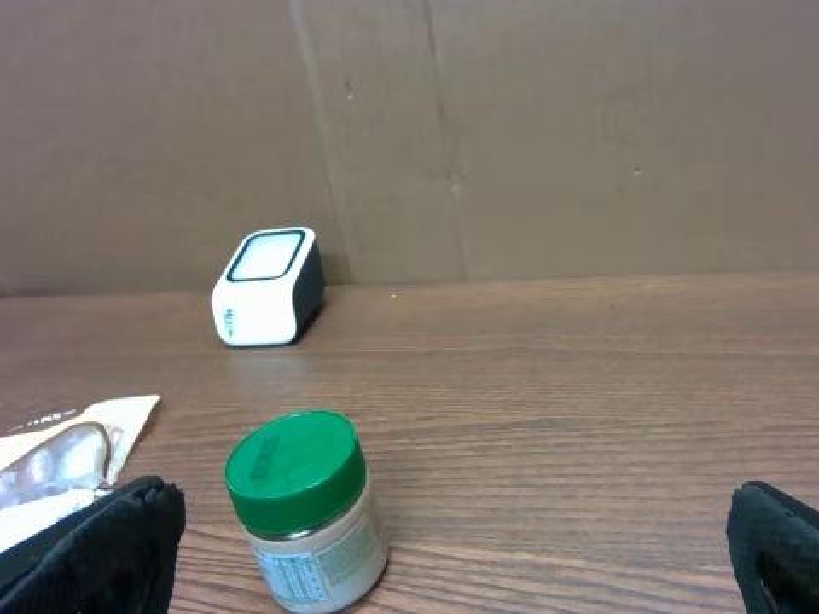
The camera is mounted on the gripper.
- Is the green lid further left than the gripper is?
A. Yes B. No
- A
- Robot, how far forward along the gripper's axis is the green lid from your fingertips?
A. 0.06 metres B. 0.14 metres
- B
